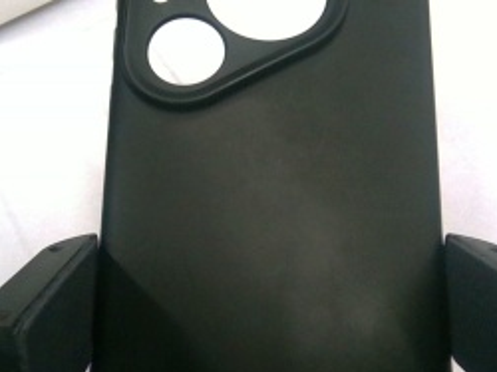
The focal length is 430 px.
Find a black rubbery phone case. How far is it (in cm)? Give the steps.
Pixel: (271, 371)
Edges: (102, 237), (440, 237)
Size in pixels = 440 - 102 = 338 px
Actual size ≈ 6.8 cm
Depth = focal length × actual size / size in pixels = 430 × 6.8 / 338 = 8.7 cm
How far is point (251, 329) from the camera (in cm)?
8.1
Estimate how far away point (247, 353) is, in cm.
8.0
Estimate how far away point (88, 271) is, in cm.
8.1
